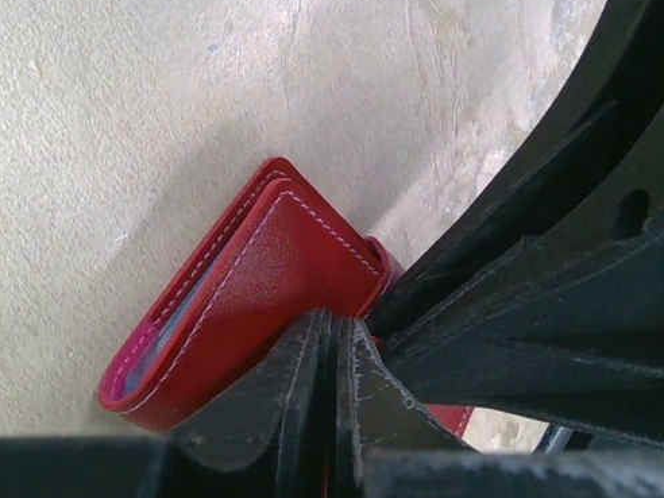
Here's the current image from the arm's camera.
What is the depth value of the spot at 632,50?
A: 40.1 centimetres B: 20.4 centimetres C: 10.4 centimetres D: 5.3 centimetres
C
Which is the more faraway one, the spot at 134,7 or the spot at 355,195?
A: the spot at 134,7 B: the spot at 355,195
B
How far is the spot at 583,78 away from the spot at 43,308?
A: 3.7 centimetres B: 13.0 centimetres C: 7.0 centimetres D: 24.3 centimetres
B
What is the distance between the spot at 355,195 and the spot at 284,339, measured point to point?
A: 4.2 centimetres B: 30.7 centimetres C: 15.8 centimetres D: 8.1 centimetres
D
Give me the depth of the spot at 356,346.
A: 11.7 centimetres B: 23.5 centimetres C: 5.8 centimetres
A
